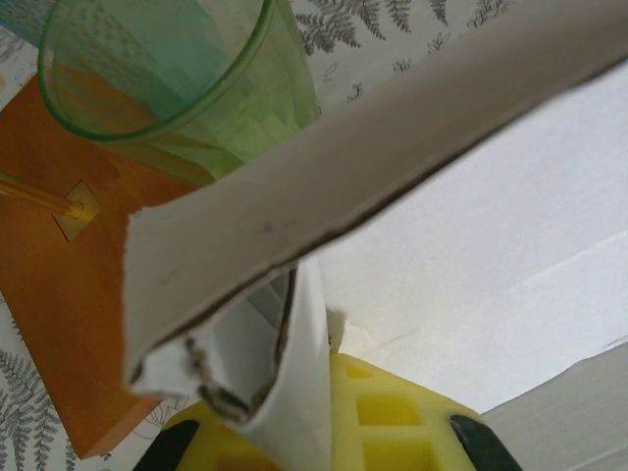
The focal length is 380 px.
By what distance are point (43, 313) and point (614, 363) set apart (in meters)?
0.247

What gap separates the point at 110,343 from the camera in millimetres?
175

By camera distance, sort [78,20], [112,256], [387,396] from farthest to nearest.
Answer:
[112,256] > [78,20] > [387,396]

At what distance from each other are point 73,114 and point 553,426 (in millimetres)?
187

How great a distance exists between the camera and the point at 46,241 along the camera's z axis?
0.662 ft

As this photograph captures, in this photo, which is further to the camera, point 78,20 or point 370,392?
point 78,20

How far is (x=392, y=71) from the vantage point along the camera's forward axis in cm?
18.8

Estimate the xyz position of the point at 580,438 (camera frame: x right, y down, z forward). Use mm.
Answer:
(88, 67, 126)

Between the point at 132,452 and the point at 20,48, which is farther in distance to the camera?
the point at 20,48

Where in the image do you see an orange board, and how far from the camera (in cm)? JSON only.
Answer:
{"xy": [59, 294], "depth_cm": 19.0}

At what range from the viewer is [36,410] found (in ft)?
0.653

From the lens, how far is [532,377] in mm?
127

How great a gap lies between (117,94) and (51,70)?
0.085 feet

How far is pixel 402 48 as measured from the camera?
0.189 meters

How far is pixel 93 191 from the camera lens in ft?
0.658

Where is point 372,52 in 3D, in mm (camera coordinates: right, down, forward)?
(28, -94, 194)

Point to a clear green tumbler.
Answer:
(177,88)

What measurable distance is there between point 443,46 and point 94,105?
15.5cm

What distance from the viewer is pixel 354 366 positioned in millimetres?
84
